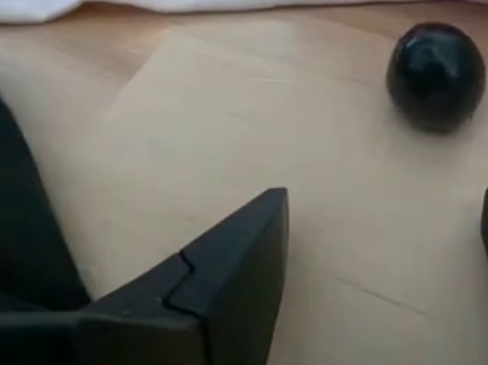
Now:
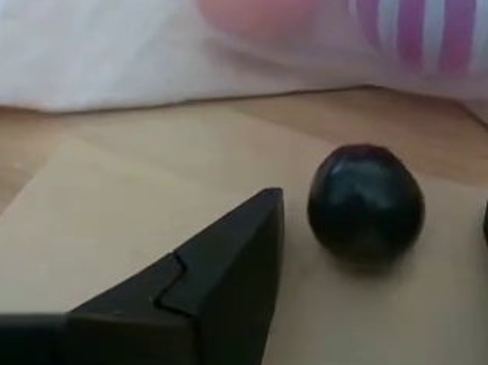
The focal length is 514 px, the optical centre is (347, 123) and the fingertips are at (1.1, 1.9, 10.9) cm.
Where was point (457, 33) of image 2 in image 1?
out of view
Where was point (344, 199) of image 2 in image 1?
[421, 64]
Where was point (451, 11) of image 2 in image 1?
out of view
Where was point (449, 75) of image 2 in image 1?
out of view
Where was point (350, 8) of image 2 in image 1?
out of view
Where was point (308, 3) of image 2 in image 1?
out of view
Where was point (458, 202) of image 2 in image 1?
out of view
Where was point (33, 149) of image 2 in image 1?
[146, 40]
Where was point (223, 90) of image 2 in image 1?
out of view
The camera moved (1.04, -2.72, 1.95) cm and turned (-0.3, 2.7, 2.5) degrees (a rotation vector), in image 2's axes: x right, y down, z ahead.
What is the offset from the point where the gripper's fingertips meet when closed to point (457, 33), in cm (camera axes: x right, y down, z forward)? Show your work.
Match in image 1: out of view, so can't triangulate
Estimated depth: about 10.1 cm
Right of the camera = (x - centre x) * depth / focal length = (457 - 347) * 10.1 / 514 = 2.2 cm
Down from the camera = (y - centre y) * depth / focal length = (33 - 123) * 10.1 / 514 = -1.8 cm
From the fingertips = (right, down, depth) - fingertips = (2.2, -1.8, 10.1) - (1.1, 1.9, 10.9) = (1.1, -3.7, -0.8) cm
Between the fingers? no
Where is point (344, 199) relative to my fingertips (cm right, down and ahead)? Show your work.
Match in image 1: (421, 64)
Lens distortion: small
With the camera's turn undone = (421, 64) rotated by (0.3, -2.7, -2.5) degrees = (394, 59)
Disparity in y = 59 - 199 = -140 px
Pixels from centre = 59 - 123 = -64 px
Depth = (focal length * move down - pixels from centre * move ahead) / disparity = (514 * (-2.72) - (-64) * 1.95) / (-140) = (-1398.08 - (-124.8)) / (-140) = -1273.28 / (-140) = 9.1 cm
Right of the camera = (x - centre x) * depth / focal length = (344 - 347) * 9.1 / 514 = -0.1 cm
Down from the camera = (y - centre y) * depth / focal length = (199 - 123) * 9.1 / 514 = 1.3 cm
From the fingertips = (right, down, depth) - fingertips = (-0.1, 1.3, 9.1) - (1.1, 1.9, 10.9) = (-1.2, -0.6, -1.8) cm
Between the fingers? maybe
